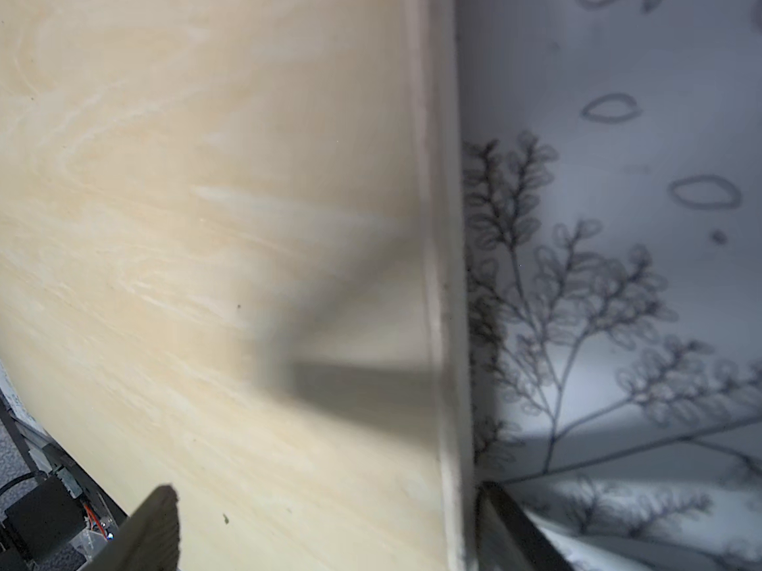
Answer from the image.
The lateral and vertical move bringing the gripper in line with the plywood board seen at (150,54) is 4 centimetres to the left and 8 centimetres up.
The approach depth from the fingertips to the plywood board seen at (150,54) is about 4 centimetres.
